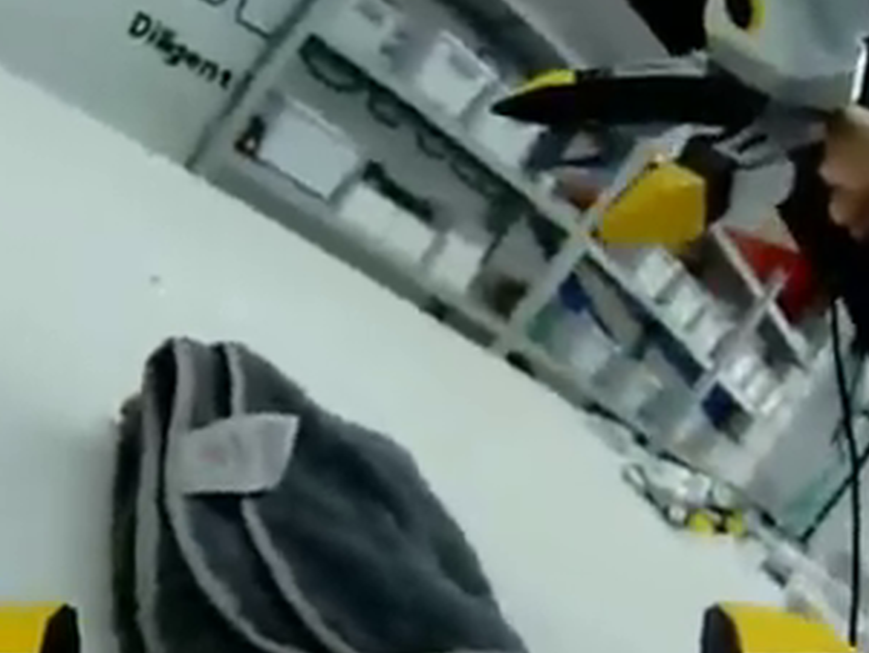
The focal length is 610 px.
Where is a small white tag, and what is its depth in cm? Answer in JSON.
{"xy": [235, 455], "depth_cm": 22.5}
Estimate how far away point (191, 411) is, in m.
0.24
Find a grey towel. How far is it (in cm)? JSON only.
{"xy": [319, 599], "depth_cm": 20.2}
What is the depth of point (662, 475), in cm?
113.8
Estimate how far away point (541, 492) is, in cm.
69.0
